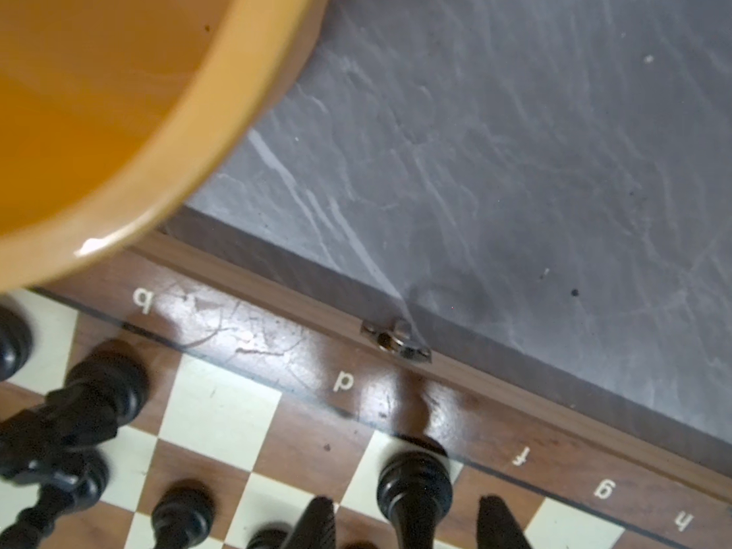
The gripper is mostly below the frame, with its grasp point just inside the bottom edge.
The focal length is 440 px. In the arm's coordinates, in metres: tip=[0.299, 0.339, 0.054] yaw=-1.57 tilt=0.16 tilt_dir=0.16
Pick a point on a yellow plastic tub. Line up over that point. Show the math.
Yellow plastic tub: pixel (44, 43)
Spot straight below the gripper: (402, 452)
Error right in the image ≈ -0.079 m
Error up in the image ≈ 0.091 m
Image right, in the arm's axes = (cos(yaw), sin(yaw)) = (cos(-1.57), sin(-1.57)) = (0.001, -1.000)
Image up, in the arm's axes = (-sin(yaw), cos(yaw)) = (1.000, 0.001)
Move = error right × image right + error up × image up = -0.079 × (0.001, -1.000) + 0.091 × (1.000, 0.001) = (0.091, 0.079) m
Target = tip + move = (0.299, 0.339) + (0.091, 0.079) = (0.390, 0.418) m
Distance to move = √(0.091² + 0.079²) = 0.121 m
Lined up before the move (within 0.02 m)? 0.121 ≥ 0.02, so no
